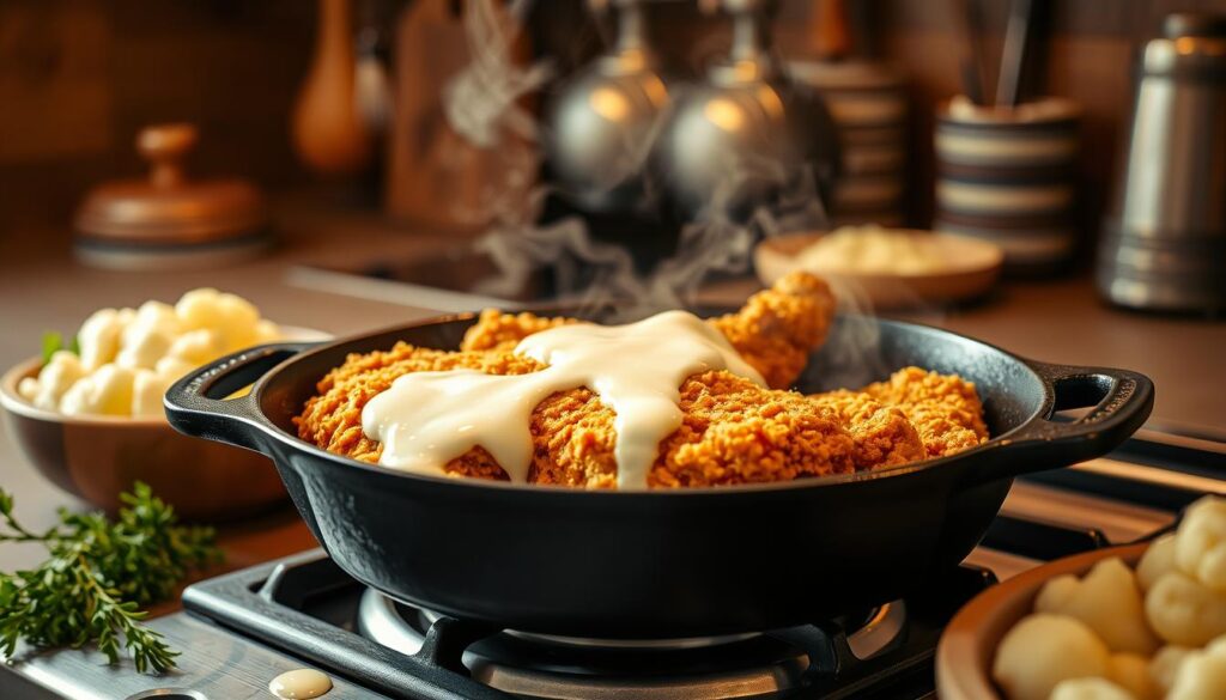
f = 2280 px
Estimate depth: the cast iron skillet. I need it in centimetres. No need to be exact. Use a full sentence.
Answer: Seen from the camera, the cast iron skillet lies at a depth of 80 centimeters.
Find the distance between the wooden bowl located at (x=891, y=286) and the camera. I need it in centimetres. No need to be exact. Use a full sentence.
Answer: The wooden bowl located at (x=891, y=286) appears at a camera distance of 137 centimeters.
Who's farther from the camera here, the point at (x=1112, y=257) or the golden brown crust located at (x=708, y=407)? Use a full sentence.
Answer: Of the point at (x=1112, y=257) and the golden brown crust located at (x=708, y=407), the one with the larger depth is the point at (x=1112, y=257).
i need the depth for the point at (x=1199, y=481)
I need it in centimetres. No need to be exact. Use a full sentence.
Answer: The camera is separated from the point at (x=1199, y=481) by 106 centimeters.
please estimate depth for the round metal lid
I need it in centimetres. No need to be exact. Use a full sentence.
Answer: Looking through the camera, the round metal lid is about 162 centimeters away.
